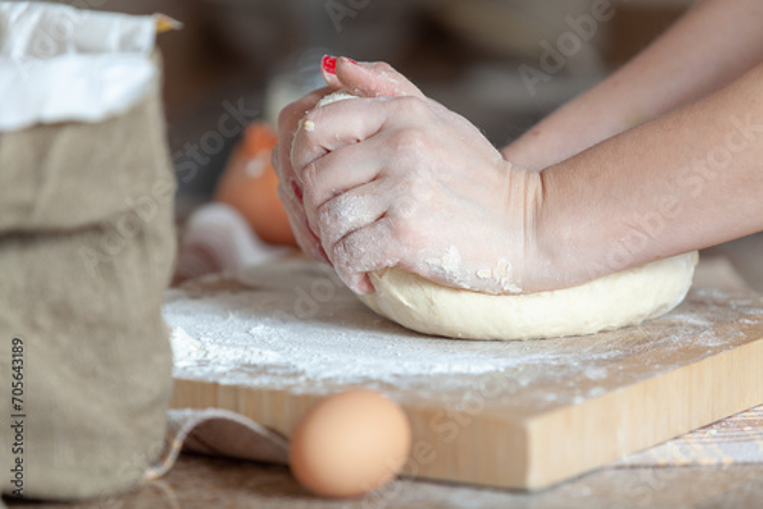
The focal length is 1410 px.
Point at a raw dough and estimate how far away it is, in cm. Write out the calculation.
Location: (528, 308)
Opposite edges: (360, 296), (678, 302)
Size in the image = sqrt((678 - 360)^2 + (302 - 296)^2) = 318 px
Actual size: about 18.4 cm
Depth = focal length * actual size / size in the image = 1410 * 18.4 / 318 = 81.6 cm
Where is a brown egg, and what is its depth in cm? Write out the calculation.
Location: (350, 444)
Opposite edges: (292, 471), (405, 416)
Size in the image = sqrt((405 - 292)^2 + (471 - 416)^2) = 126 px
Actual size: about 5.6 cm
Depth = focal length * actual size / size in the image = 1410 * 5.6 / 126 = 62.7 cm
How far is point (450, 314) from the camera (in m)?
0.811
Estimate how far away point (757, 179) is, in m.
0.729
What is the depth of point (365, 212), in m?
0.769
